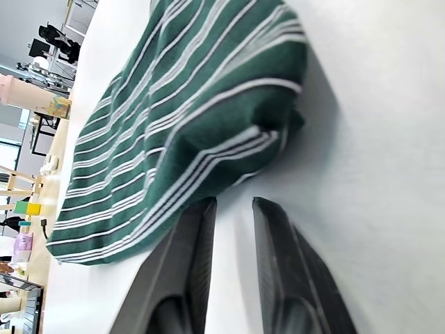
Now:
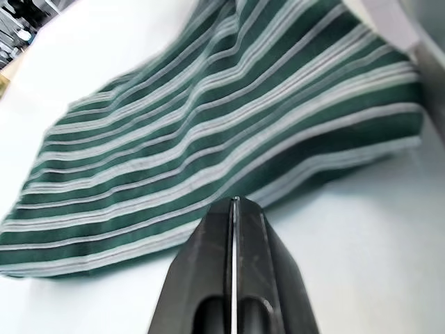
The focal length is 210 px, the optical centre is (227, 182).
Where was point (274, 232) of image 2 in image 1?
on the gripper
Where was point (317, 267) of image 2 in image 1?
[359, 76]
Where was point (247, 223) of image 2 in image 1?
on the gripper
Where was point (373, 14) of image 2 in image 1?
out of view
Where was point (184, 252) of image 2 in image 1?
on the gripper
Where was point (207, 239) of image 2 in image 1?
on the gripper
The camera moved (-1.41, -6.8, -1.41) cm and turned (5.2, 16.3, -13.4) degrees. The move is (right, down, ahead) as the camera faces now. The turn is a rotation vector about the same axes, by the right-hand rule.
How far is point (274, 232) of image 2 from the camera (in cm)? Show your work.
Same point in image 1: it moves with the camera, so can't triangulate
Depth: about 7.0 cm
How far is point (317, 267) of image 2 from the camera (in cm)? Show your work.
Same point in image 1: (359, 76)
Lens distortion: small
Without the rotation = (359, 76) rotated by (-5.2, -16.3, 13.4) degrees = (299, 132)
Disparity in y = 132 - 267 = -135 px
Pixels from centre = 132 - 182 = -50 px
Depth = (focal length * move down - pixels from centre * move ahead) / disparity = (210 * (-6.8) - (-50) * (-1.41)) / (-135) = (-1428 - 70.5) / (-135) = -1498.5 / (-135) = 11.1 cm
